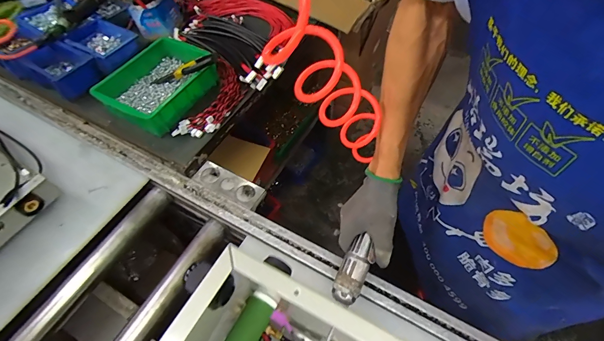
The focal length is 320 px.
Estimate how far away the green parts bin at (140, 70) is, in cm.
78.4
